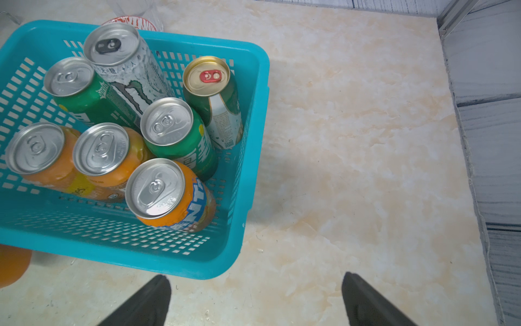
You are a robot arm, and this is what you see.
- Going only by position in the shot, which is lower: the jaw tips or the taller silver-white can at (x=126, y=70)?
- The jaw tips.
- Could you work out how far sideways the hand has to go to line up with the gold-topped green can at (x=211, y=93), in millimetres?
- 51 mm to the left.
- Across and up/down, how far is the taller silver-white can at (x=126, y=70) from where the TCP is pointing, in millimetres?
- 126 mm to the left, then 91 mm up.
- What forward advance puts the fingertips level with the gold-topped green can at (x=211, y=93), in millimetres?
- 150 mm.
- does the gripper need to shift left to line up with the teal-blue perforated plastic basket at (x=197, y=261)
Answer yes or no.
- Yes.
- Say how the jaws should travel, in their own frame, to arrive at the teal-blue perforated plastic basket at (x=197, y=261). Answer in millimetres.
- 53 mm to the left, then 49 mm down, then 47 mm forward.
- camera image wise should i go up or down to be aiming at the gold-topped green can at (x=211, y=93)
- Up.
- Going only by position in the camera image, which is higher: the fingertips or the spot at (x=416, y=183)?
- The spot at (x=416, y=183).
